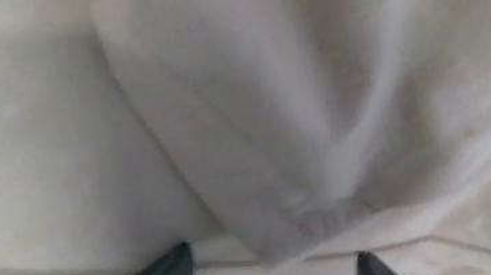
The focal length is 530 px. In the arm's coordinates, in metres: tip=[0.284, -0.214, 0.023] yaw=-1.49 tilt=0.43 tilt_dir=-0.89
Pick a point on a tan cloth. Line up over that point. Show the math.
Tan cloth: at (456, 73)
Where the gripper would land: (267, 250)
Gap right in the picture ≈ 0.044 m
Gap up in the picture ≈ 0.053 m
Picture right, in the arm's axes = (cos(yaw), sin(yaw)) = (cos(-1.49), sin(-1.49)) = (0.081, -0.997)
Picture up, in the arm's axes = (-sin(yaw), cos(yaw)) = (0.997, 0.081)
Move = gap right · picture right + gap up · picture up = 0.044 · (0.081, -0.997) + 0.053 · (0.997, 0.081) = (0.056, -0.040) m
New position = tip + move = (0.284, -0.214) + (0.056, -0.040) = (0.340, -0.254) m
Length of the move = √(0.056² + (-0.040)²) = 0.069 m
Already lined up (within 0.02 m)? 0.069 ≥ 0.02, so no
